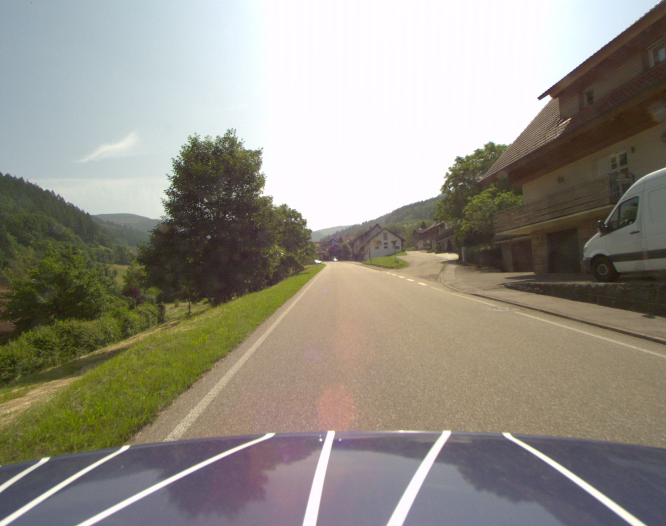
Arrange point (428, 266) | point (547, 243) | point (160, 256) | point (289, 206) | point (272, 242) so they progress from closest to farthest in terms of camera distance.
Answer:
point (547, 243)
point (160, 256)
point (272, 242)
point (428, 266)
point (289, 206)

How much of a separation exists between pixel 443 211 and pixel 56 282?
126 ft

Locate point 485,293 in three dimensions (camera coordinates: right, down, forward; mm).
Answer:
(6282, 1231, 14155)

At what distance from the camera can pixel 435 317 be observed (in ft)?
30.9

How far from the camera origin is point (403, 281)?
22396 millimetres

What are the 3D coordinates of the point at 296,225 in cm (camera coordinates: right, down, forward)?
(-383, -382, 3516)

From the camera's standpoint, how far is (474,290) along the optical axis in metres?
15.0

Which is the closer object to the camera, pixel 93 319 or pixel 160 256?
pixel 160 256

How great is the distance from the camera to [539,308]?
9.91 meters

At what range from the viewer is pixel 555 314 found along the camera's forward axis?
889 centimetres

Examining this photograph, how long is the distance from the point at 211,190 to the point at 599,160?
1820cm

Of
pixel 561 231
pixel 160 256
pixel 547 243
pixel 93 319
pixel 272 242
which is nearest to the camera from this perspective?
pixel 561 231

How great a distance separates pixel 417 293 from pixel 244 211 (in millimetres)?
10854

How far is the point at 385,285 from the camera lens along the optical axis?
65.7 feet

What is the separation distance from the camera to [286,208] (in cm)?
3467

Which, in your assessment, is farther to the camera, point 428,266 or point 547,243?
point 428,266

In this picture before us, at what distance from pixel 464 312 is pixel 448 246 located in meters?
53.1

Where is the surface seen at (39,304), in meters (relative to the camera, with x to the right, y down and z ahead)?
(-23.56, 3.32, 27.31)

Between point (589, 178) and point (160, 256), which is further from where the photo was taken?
point (160, 256)

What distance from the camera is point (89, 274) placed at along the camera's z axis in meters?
31.1

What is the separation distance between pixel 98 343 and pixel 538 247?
29.7m

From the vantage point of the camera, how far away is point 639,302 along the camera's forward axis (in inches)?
304

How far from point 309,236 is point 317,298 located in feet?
73.0
